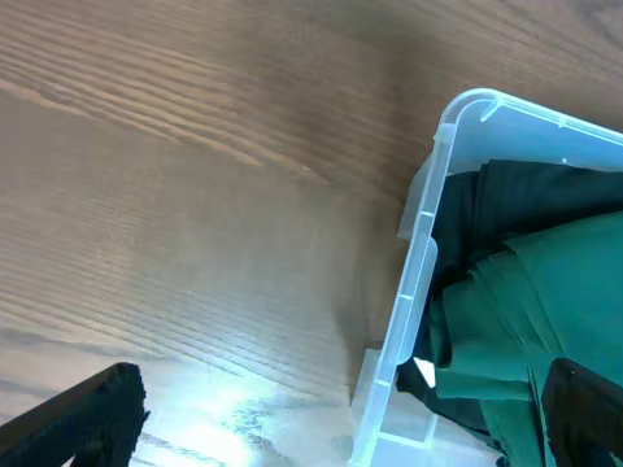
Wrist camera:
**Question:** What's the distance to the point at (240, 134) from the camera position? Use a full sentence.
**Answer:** In camera coordinates, the point at (240, 134) has a depth of 37.9 cm.

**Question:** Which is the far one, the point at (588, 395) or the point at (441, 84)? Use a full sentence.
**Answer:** Checking the point at (588, 395) against the point at (441, 84), the farther from the camera turns out to be the point at (441, 84).

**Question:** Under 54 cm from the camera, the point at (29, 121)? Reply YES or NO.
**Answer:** YES

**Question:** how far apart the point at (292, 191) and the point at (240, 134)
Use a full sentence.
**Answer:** The distance of the point at (292, 191) from the point at (240, 134) is about 6.9 cm.

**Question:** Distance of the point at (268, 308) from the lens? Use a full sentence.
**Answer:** The z-distance from the camera to the point at (268, 308) is 36.8 cm.

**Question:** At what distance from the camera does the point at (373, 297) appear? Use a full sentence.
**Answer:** In camera coordinates, the point at (373, 297) has a depth of 37.3 cm.

